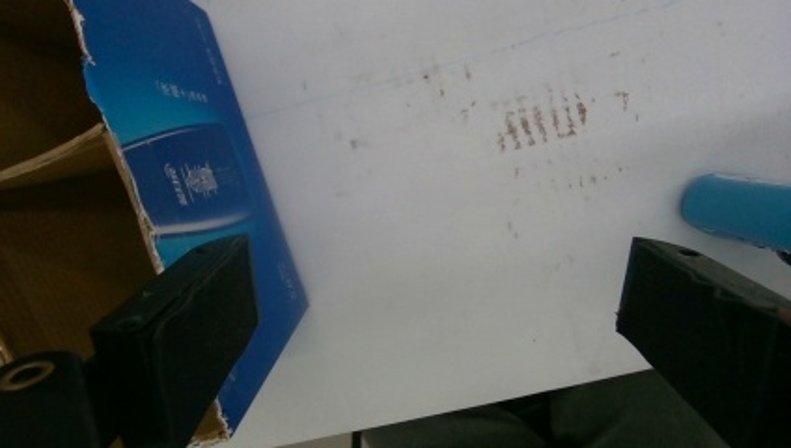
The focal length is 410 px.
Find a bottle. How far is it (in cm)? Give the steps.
Position in the image: (737, 211)
Edges: (733, 238), (743, 179)
Span in the image = sqrt((743 - 733)^2 + (238 - 179)^2) = 60 px
Actual span ≈ 4.2 cm
Distance = focal length * actual span / span in the image = 410 * 4.2 / 60 = 28.7 cm
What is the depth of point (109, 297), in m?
0.260
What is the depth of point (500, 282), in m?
0.348
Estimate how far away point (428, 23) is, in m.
0.304
